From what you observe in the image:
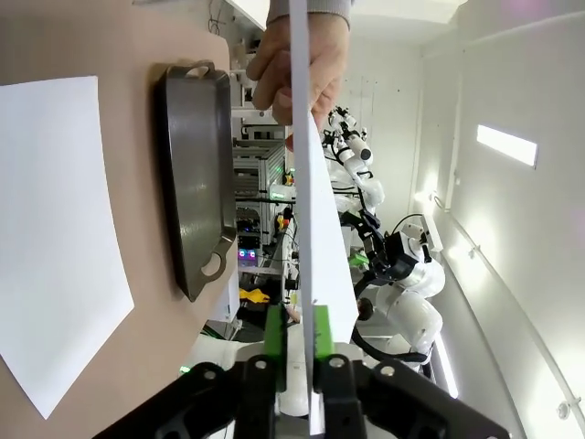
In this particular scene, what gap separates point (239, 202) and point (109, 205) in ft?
6.011

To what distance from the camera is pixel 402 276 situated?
0.630 meters

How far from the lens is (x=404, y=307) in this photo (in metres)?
0.673

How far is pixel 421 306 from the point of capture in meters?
0.658

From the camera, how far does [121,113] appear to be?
1.145ft

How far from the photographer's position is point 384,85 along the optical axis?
13.589 feet

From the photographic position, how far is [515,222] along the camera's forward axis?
7.531ft

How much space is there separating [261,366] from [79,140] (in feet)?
1.007

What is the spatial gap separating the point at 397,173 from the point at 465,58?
2021 millimetres

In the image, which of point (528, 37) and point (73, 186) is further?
point (528, 37)

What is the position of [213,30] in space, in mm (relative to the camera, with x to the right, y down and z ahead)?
(-744, -1823, 2708)

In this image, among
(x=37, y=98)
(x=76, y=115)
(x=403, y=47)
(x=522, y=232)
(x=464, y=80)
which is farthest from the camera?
(x=403, y=47)

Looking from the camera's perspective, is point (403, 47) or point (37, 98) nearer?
point (37, 98)

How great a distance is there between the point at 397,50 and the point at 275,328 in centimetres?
472.2

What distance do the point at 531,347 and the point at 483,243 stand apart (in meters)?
1.204

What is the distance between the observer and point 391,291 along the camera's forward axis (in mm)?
716

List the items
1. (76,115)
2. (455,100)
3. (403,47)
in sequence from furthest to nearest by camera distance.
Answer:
1. (403,47)
2. (455,100)
3. (76,115)

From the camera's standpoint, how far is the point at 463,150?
3.183m

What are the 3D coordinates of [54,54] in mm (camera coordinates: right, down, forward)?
(-220, -156, 220)

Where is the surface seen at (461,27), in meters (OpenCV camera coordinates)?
(1.843, -2.122, 2.815)

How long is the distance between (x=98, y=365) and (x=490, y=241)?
10.394 feet

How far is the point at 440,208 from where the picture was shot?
388.8cm
